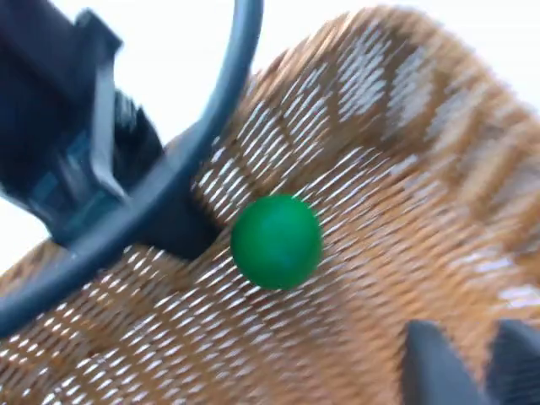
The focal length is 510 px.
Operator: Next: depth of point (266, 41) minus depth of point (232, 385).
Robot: Roughly 122 millimetres.
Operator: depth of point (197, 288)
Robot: Roughly 279 millimetres.
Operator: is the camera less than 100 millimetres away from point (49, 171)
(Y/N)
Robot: N.
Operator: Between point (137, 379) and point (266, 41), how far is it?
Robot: Roughly 253 millimetres.
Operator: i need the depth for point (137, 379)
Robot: Roughly 270 millimetres.
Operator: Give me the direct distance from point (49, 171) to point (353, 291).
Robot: Roughly 158 millimetres.
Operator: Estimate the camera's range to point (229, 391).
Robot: Roughly 262 millimetres.
